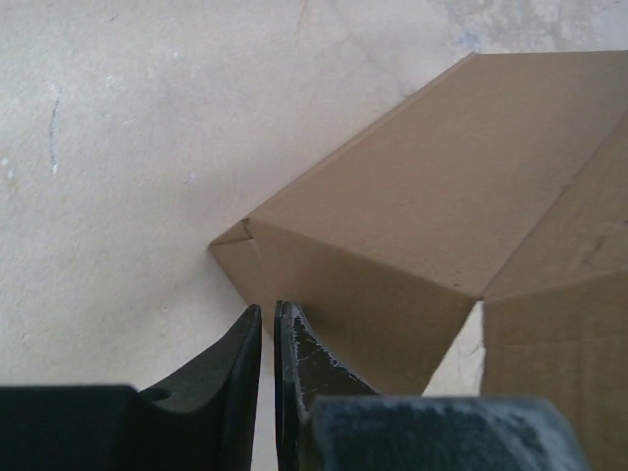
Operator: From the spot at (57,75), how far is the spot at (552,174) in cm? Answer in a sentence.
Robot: That's roughly 19.0cm.
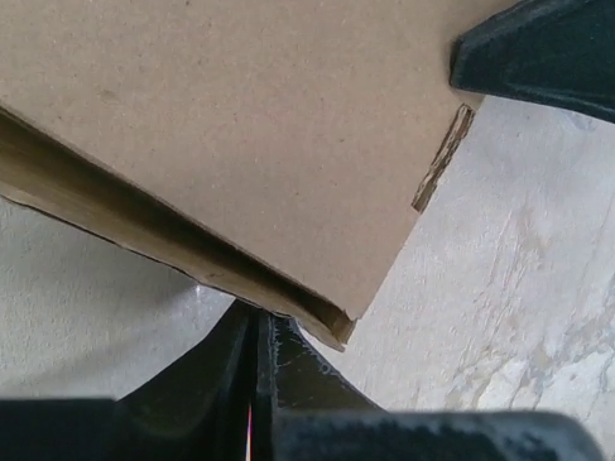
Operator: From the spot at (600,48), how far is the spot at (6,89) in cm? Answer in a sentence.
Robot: That's roughly 11.6cm.
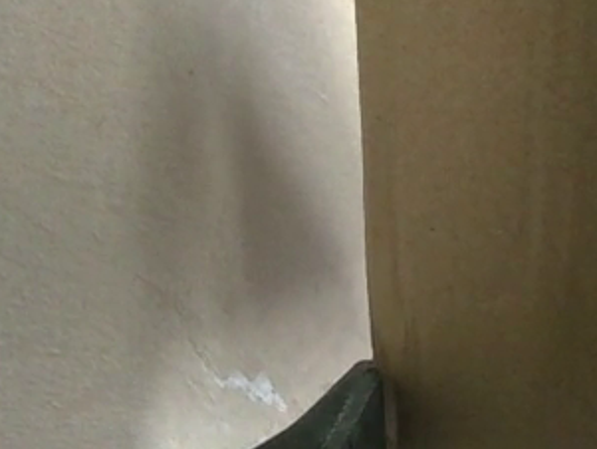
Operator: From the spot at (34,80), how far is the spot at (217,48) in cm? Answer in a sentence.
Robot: That's roughly 4.3cm.
